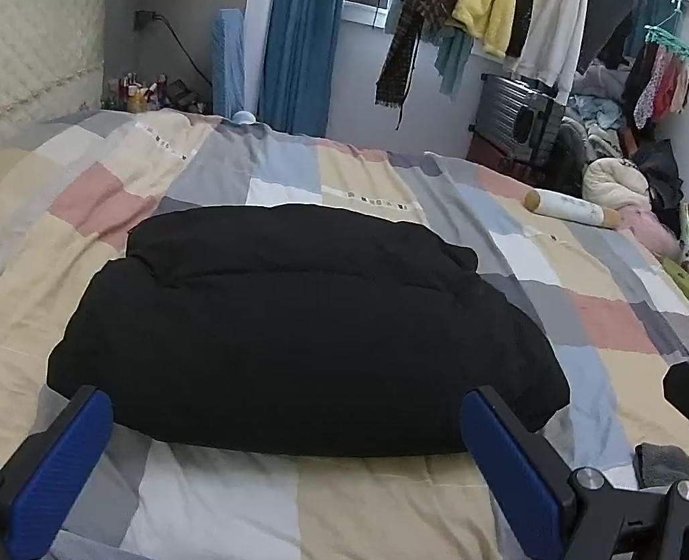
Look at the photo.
[request] Quick one: depth of the surface at (603, 223)?
[reply] 45.9 inches
[request] Can you tell how far the surface at (503, 11) is from the camera?
[reply] 47.8 inches
[request] Depth estimate for the surface at (615, 174), please.
[reply] 72.0 inches
[request] What's nearer the camera in this picture, the surface at (188, 69) or the surface at (586, 247)?
[reply] the surface at (586, 247)
[request] does the camera sit more than 50 inches from the surface at (388, 196)
Return a boolean.
[reply] false
[request] What depth does the camera see the surface at (7, 395) at?
[reply] 13.4 inches
[request] If you measured straight from the surface at (603, 223) to the surface at (586, 247) with a ruler, what would you get?
[reply] 10.0 inches
